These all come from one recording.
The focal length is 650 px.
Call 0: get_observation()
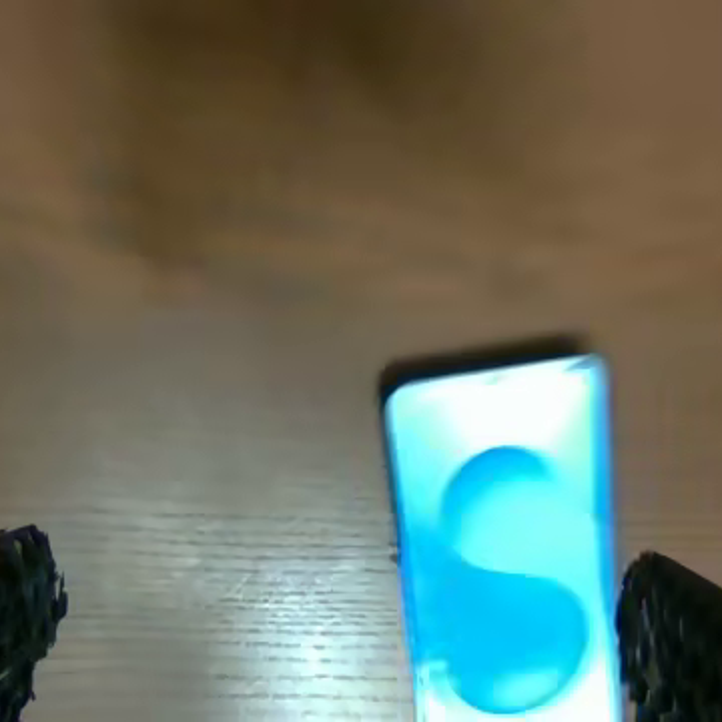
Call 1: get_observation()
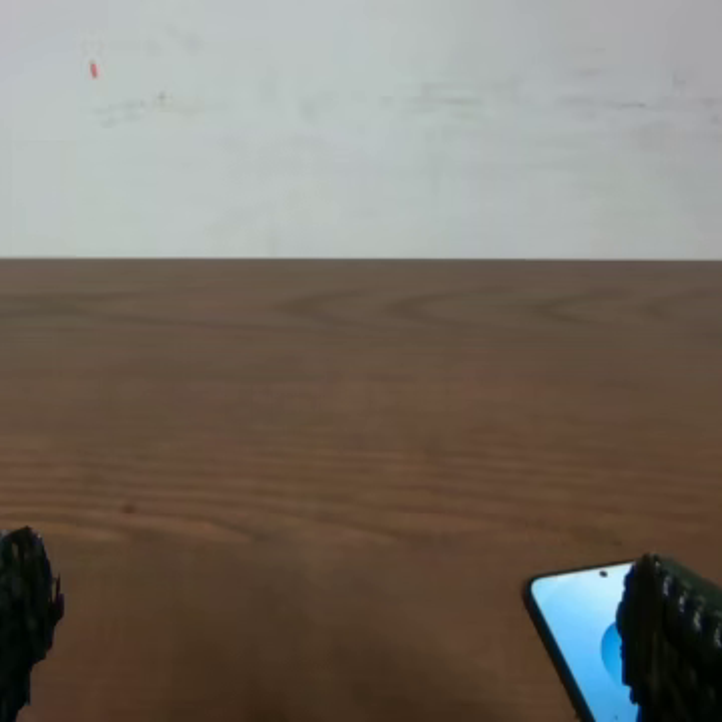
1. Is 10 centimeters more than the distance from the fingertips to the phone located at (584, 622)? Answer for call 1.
No
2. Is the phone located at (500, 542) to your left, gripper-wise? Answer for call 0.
No
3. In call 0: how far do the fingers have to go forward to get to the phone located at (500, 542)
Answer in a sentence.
Projected onto the approach axis, the distance from the fingertips to the phone located at (500, 542) comes to 10.5 centimeters.
